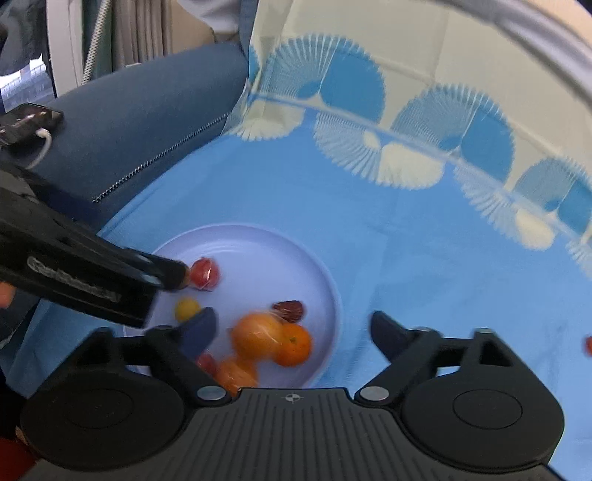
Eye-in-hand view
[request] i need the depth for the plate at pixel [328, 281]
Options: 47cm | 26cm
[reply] 26cm
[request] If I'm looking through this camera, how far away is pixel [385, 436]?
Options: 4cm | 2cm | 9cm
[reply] 4cm
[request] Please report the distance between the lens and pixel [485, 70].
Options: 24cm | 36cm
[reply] 36cm
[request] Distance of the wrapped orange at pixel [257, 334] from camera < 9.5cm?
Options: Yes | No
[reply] No
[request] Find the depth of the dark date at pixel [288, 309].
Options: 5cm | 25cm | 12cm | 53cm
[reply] 25cm
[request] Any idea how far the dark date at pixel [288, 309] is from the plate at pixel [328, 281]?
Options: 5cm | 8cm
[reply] 5cm
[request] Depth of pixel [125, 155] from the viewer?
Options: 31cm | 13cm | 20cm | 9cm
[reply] 31cm
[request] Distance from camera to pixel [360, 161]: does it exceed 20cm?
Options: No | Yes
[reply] Yes
